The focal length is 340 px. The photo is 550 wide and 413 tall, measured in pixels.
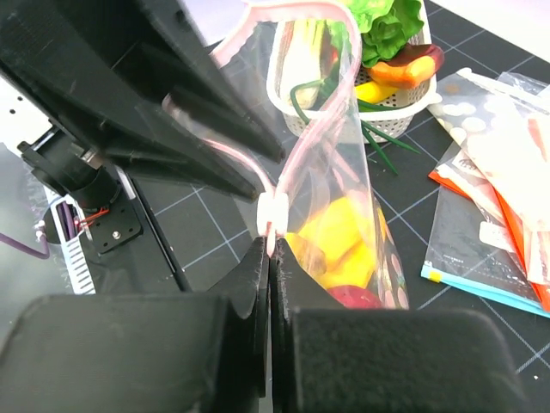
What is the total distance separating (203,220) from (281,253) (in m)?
0.388

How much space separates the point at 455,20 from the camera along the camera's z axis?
654 mm

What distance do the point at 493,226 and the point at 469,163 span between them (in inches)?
3.96

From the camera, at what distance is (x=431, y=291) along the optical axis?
0.402 meters

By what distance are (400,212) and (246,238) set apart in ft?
0.707

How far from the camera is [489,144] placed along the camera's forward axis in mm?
462

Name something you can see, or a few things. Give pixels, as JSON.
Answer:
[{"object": "red fruit", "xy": [357, 297]}, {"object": "small white slider", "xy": [272, 215]}]

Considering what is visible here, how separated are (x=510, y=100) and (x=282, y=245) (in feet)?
1.848

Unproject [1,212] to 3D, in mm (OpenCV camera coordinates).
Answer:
(-447, 11, 541)

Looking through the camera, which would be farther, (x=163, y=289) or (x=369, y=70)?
(x=369, y=70)

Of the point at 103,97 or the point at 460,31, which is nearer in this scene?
the point at 103,97

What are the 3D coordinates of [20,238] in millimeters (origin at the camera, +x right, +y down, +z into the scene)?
(-392, 50, 509)

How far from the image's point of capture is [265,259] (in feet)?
0.369

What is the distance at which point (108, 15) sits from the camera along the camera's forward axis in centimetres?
14.1

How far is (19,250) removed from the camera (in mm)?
498

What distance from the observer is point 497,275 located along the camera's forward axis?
399mm

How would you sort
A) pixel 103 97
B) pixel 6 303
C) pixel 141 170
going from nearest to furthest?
pixel 103 97, pixel 141 170, pixel 6 303

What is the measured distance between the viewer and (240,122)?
0.169 meters
